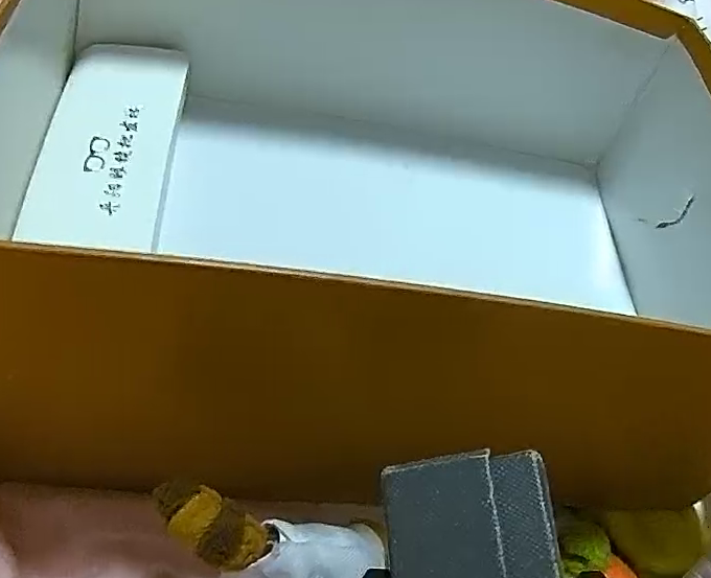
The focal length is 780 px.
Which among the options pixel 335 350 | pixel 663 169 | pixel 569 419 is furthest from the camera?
pixel 663 169

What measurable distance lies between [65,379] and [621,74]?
1.034ft

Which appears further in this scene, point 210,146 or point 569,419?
point 210,146

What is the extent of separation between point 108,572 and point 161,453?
44mm

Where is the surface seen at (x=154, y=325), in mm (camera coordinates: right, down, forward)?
(-49, 8, 186)

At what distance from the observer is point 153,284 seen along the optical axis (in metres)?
0.175

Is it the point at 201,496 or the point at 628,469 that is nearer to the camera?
the point at 201,496

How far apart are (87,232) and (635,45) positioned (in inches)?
10.88

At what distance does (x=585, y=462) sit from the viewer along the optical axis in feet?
0.842

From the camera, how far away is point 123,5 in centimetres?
34.0

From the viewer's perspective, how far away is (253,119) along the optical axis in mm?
387

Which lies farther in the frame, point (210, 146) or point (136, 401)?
point (210, 146)

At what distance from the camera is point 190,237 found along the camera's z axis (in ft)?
1.089

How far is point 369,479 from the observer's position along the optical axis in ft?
0.834

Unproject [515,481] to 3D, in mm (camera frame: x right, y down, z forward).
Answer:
(28, 34, 132)

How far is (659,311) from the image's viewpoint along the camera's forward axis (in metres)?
0.354

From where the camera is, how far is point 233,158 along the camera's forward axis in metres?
0.368

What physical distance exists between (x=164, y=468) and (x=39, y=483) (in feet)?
0.152

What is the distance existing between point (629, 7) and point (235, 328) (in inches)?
10.86

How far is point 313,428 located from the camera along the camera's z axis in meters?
0.226

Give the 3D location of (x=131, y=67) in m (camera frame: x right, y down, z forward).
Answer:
(-0.108, -0.106, 0.349)

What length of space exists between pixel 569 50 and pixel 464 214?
10.1 cm

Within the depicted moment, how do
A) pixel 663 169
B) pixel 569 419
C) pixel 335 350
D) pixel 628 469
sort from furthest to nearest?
pixel 663 169
pixel 628 469
pixel 569 419
pixel 335 350
